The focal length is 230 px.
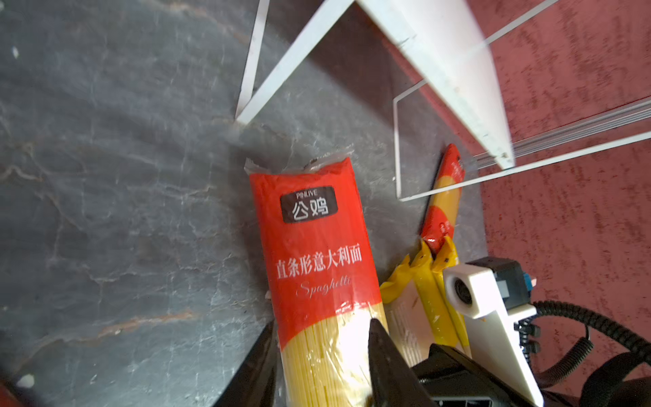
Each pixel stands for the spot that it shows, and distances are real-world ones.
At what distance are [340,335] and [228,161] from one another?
17.0 cm

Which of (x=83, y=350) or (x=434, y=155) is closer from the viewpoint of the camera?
(x=83, y=350)

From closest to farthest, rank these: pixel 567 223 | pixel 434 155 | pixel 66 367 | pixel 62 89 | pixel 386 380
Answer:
pixel 386 380 → pixel 66 367 → pixel 62 89 → pixel 434 155 → pixel 567 223

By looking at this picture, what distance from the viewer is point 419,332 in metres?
0.312

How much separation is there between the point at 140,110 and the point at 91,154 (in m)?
0.046

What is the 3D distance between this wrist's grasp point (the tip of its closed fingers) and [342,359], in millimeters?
68

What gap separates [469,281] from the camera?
0.529ft

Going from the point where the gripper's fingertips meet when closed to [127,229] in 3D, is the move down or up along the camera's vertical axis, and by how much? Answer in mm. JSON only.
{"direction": "up", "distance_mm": 32}

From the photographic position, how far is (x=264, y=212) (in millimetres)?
161

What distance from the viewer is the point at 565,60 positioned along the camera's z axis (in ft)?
1.597

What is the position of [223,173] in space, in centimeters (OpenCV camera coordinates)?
(-9.3, -2.5, 21.2)

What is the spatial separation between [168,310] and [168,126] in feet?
0.447

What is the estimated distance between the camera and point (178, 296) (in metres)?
0.171

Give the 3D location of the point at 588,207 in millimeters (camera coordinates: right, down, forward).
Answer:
(663, 12, 568)

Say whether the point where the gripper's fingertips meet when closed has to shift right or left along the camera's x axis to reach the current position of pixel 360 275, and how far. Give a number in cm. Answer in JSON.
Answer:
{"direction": "right", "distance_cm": 2.6}

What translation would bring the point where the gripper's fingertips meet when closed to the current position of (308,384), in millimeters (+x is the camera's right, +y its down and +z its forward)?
(-10, 56, 48)

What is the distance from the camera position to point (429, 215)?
1.427ft

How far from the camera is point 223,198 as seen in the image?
0.680ft

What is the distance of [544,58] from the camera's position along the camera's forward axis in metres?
0.489

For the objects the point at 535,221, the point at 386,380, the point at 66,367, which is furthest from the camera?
the point at 535,221

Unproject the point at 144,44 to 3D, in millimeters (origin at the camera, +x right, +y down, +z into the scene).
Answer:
(-150, -124, 192)

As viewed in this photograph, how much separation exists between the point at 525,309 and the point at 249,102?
0.862 feet

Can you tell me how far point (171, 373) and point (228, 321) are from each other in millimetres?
45

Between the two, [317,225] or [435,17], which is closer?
[317,225]

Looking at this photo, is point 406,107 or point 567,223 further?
point 567,223

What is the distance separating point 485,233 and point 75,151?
89.6cm

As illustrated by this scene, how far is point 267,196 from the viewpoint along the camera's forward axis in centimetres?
16.1
